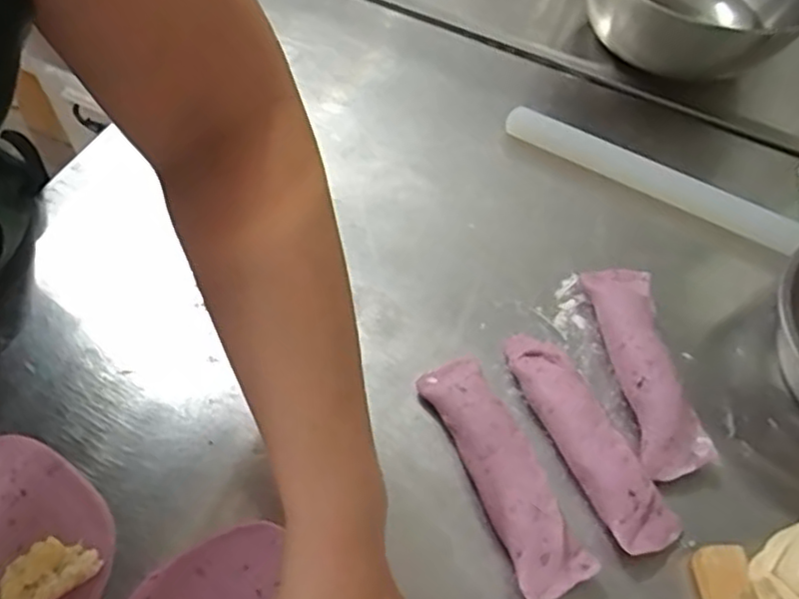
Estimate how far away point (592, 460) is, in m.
0.423
